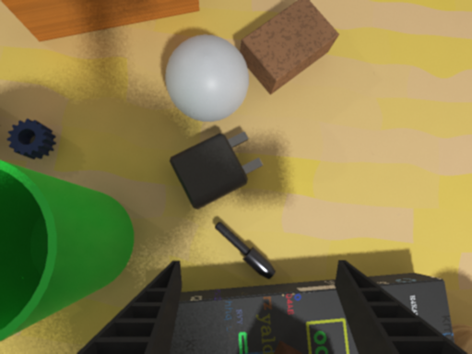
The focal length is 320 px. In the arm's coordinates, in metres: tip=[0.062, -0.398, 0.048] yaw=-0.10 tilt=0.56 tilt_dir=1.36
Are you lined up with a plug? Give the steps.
Plug: pixel (248, 253)
Spot straight below the gripper: (241, 255)
Gap right in the picture ≈ 0.004 m
Gap up in the picture ≈ 0.002 m
Picture right, in the arm's axes = (cos(yaw), sin(yaw)) = (cos(-0.10), sin(-0.10)) = (0.995, -0.100)
Picture up, in the arm's axes = (-sin(yaw), cos(yaw)) = (0.100, 0.995)
Move = gap right · picture right + gap up · picture up = 0.004 · (0.995, -0.100) + 0.002 · (0.100, 0.995) = (0.004, 0.002) m
Goal = tip + move = (0.062, -0.398) + (0.004, 0.002) = (0.066, -0.396) m
Distance to move = √(0.004² + 0.002²) = 0.004 m
Lined up (within 0.02 m)? 0.004 < 0.02, so yes
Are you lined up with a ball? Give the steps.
Ball: pixel (206, 77)
Spot straight below the gripper: (241, 255)
Gap right in the picture ≈ -0.025 m
Gap up in the picture ≈ 0.109 m
Picture right, in the arm's axes = (cos(yaw), sin(yaw)) = (cos(-0.10), sin(-0.10)) = (0.995, -0.100)
Picture up, in the arm's axes = (-sin(yaw), cos(yaw)) = (0.100, 0.995)
Move = gap right · picture right + gap up · picture up = -0.025 · (0.995, -0.100) + 0.109 · (0.100, 0.995) = (-0.014, 0.111) m
Goal = tip + move = (0.062, -0.398) + (-0.014, 0.111) = (0.048, -0.287) m
Distance to move = √((-0.014)² + 0.111²) = 0.112 m
Lined up (within 0.02 m)? 0.112 ≥ 0.02, so no
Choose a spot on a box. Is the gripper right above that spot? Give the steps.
Box: pixel (288, 44)
Spot straight below the gripper: (241, 255)
Gap right in the picture ≈ 0.032 m
Gap up in the picture ≈ 0.150 m
Picture right, in the arm's axes = (cos(yaw), sin(yaw)) = (cos(-0.10), sin(-0.10)) = (0.995, -0.100)
Picture up, in the arm's axes = (-sin(yaw), cos(yaw)) = (0.100, 0.995)
Move = gap right · picture right + gap up · picture up = 0.032 · (0.995, -0.100) + 0.150 · (0.100, 0.995) = (0.047, 0.146) m
Goal = tip + move = (0.062, -0.398) + (0.047, 0.146) = (0.109, -0.252) m
Distance to move = √(0.047² + 0.146²) = 0.153 m
Lined up (within 0.02 m)? 0.153 ≥ 0.02, so no
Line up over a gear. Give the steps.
Gear: pixel (25, 136)
Spot straight below the gripper: (241, 255)
Gap right in the picture ≈ -0.154 m
Gap up in the picture ≈ 0.084 m
Picture right, in the arm's axes = (cos(yaw), sin(yaw)) = (cos(-0.10), sin(-0.10)) = (0.995, -0.100)
Picture up, in the arm's axes = (-sin(yaw), cos(yaw)) = (0.100, 0.995)
Move = gap right · picture right + gap up · picture up = -0.154 · (0.995, -0.100) + 0.084 · (0.100, 0.995) = (-0.145, 0.099) m
Goal = tip + move = (0.062, -0.398) + (-0.145, 0.099) = (-0.083, -0.299) m
Distance to move = √((-0.145)² + 0.099²) = 0.176 m
Lined up before the move (within 0.02 m)? 0.176 ≥ 0.02, so no
